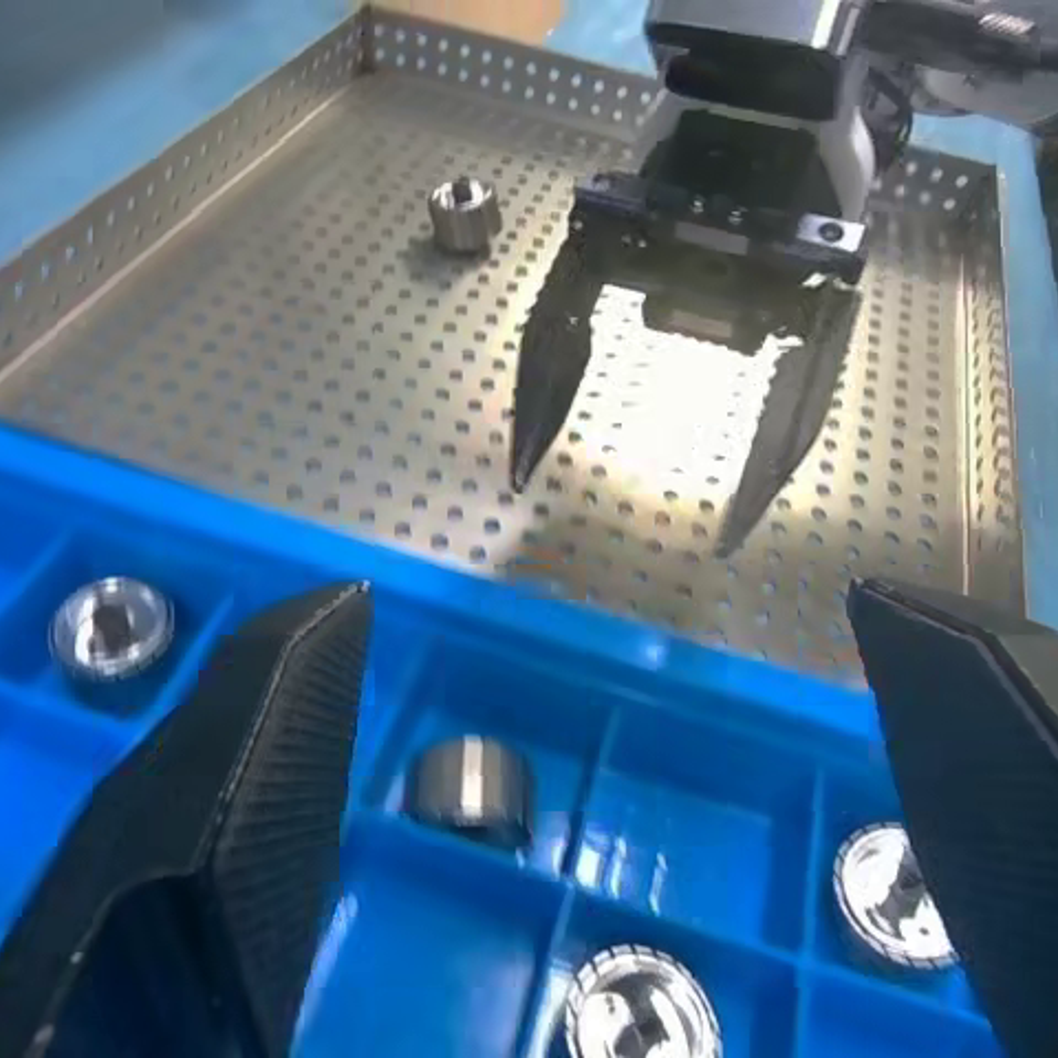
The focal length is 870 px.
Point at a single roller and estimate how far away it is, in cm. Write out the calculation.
Position in the image: (459, 212)
Edge pixels: (458, 177), (470, 255)
Size in pixels = sqrt((470 - 458)**2 + (255 - 177)**2) = 79 px
Actual size ~ 3.8 cm
Depth = focal length * actual size / size in pixels = 870 * 3.8 / 79 = 41.8 cm
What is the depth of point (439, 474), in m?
0.332
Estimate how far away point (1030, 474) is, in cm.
35.4
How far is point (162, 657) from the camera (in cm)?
25.1
